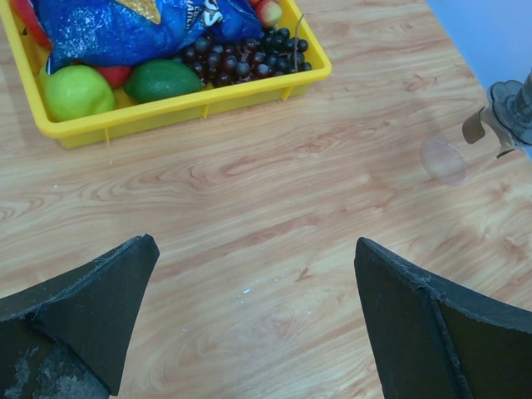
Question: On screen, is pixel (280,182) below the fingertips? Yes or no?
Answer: No.

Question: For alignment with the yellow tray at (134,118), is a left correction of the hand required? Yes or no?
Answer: Yes.

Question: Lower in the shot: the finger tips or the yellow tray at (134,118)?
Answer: The finger tips.

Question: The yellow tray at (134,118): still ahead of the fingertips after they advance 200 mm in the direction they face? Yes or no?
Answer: Yes.

